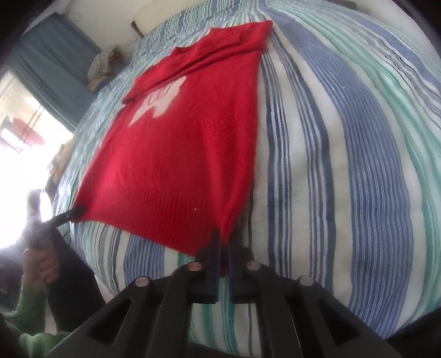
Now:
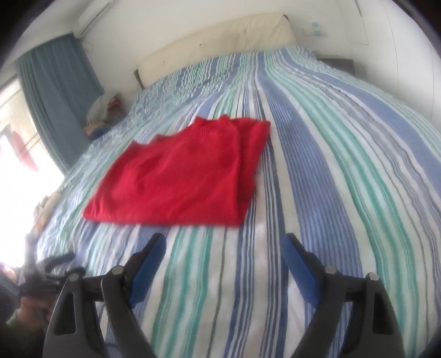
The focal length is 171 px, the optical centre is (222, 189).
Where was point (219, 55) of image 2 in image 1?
out of view
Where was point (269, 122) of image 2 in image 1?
[272, 22]
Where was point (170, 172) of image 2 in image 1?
[199, 54]
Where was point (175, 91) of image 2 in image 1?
[178, 30]
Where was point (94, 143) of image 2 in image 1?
[102, 90]
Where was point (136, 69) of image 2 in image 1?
[133, 21]
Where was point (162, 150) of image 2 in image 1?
[186, 52]
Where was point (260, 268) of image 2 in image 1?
[280, 69]
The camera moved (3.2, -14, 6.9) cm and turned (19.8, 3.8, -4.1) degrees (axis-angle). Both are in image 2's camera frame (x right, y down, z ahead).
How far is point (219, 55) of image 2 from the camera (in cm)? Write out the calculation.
Match in image 1: out of view, so can't triangulate
Estimated depth ≈ 115.6 cm
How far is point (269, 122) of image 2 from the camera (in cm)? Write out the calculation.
Match in image 1: (272, 22)
Lens distortion: too large to triangulate
Estimated depth ≈ 25.6 cm
